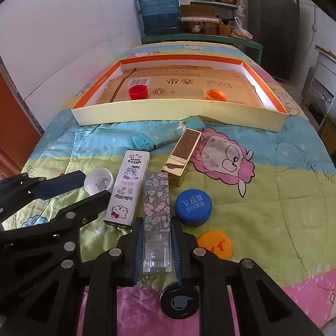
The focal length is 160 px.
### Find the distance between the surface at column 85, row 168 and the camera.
about 16.5 cm

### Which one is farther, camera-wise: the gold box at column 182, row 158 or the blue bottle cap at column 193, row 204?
the gold box

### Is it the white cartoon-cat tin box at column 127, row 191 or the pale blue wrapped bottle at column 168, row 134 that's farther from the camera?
the pale blue wrapped bottle

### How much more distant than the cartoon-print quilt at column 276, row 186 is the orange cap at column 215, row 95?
about 8.2 cm

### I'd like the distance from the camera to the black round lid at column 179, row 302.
about 7.9 cm

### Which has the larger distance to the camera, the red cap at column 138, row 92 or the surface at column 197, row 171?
the red cap at column 138, row 92

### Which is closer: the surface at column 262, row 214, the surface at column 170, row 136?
the surface at column 262, row 214

